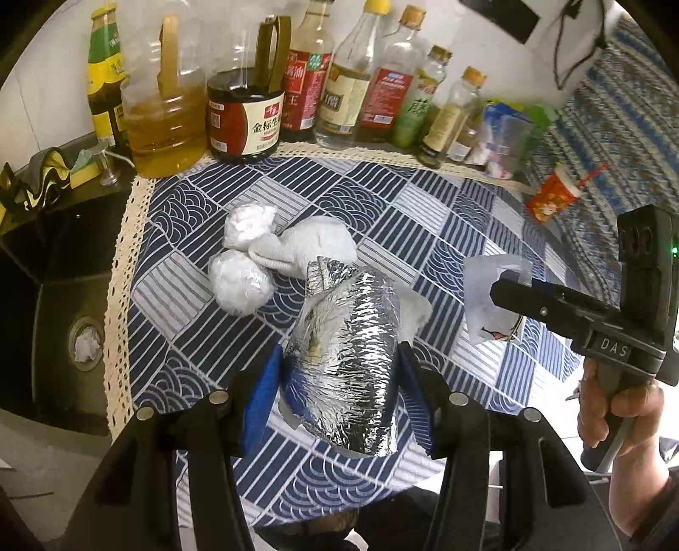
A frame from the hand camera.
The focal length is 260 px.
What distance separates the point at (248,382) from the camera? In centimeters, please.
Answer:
8.5 cm.
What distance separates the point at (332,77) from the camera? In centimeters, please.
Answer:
26.8 cm.
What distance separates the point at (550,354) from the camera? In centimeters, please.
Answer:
30.3 cm.
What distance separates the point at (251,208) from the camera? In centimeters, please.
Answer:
23.0 cm.
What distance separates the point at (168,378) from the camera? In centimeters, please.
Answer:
18.2 cm.
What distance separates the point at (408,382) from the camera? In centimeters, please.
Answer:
9.6 cm.
